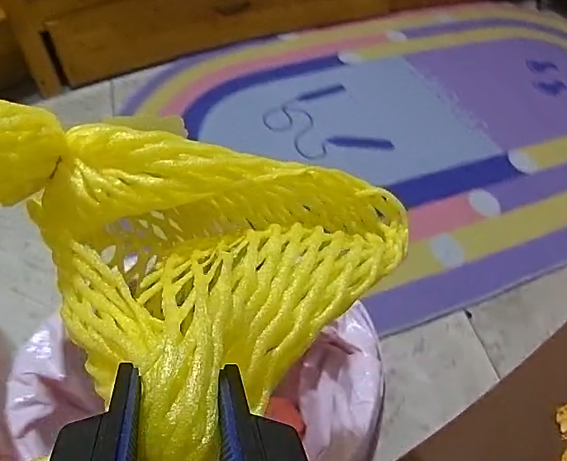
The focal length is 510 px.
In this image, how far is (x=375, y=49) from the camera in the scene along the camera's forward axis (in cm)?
124.3

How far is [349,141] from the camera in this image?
98.3 cm

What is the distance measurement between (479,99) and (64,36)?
101.3cm

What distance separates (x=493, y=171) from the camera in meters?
0.898

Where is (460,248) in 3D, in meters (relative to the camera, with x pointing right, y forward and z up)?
(0.284, 0.778, -0.026)

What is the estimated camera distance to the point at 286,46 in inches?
50.60

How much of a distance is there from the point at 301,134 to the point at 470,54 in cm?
56.6

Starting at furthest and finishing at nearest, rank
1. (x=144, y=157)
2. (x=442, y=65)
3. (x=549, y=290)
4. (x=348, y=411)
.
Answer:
(x=442, y=65) → (x=549, y=290) → (x=348, y=411) → (x=144, y=157)

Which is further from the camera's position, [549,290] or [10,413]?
[549,290]

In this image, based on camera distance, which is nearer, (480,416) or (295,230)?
(295,230)

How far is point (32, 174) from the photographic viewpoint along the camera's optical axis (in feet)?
0.491

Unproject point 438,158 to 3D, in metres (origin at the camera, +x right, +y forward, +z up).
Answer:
(0.296, 0.930, 0.135)

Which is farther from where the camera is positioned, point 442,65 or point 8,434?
point 442,65

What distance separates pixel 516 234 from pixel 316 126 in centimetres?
45.0

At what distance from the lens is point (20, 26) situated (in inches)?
43.07

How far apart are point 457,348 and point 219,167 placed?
1.935 feet

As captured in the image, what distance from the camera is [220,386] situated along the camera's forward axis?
0.111 meters

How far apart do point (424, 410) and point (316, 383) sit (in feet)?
0.811

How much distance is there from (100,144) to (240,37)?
1.251m

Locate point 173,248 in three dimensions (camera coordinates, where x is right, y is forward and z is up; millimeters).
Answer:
(-34, 156, -6)

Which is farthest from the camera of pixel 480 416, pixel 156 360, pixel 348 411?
pixel 348 411

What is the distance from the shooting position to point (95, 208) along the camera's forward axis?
15.3 centimetres

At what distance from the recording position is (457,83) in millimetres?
1115
